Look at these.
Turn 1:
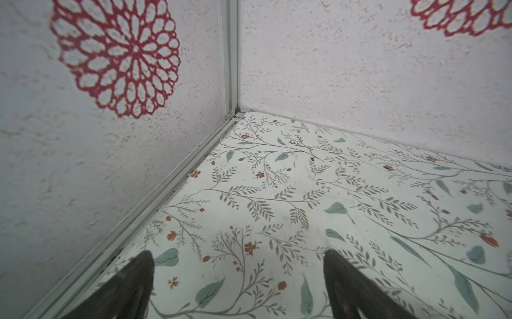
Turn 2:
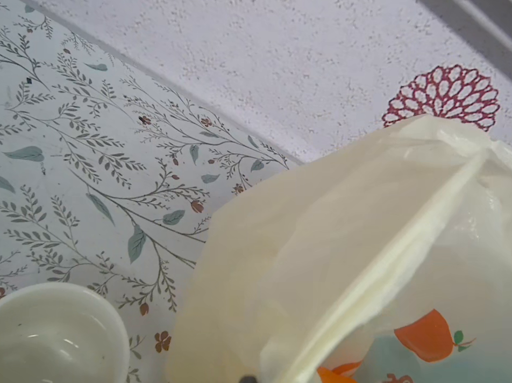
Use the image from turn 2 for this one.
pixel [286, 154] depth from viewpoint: 23.0 inches.
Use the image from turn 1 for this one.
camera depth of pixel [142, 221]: 10.0 inches.
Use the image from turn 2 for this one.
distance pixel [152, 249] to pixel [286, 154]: 11.4 inches.
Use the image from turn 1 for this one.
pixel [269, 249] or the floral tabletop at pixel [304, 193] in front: Pixel [269, 249].
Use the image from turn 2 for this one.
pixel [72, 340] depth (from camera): 10.6 inches.
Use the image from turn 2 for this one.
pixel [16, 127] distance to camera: 14.3 inches.
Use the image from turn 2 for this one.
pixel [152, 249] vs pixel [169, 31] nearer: Pixel [152, 249].
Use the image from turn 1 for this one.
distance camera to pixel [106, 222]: 9.9 inches.
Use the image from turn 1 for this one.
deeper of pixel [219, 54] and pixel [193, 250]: Pixel [219, 54].
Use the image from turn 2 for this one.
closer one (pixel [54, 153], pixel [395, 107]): Pixel [54, 153].
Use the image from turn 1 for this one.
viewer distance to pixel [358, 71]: 13.9 inches.
